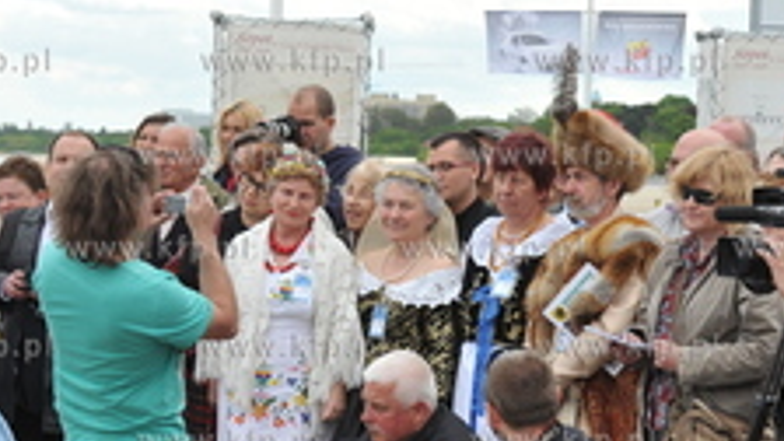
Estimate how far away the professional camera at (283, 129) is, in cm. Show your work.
Edge pixels: (253, 128), (305, 137)
Actual size ~ 20.1 cm
Size in the image = sqrt((305 - 253)**2 + (137 - 128)**2) = 53 px
Focal length ~ 3180 px
Depth = focal length * actual size / size in the image = 3180 * 20.1 / 53 = 1206.0 cm
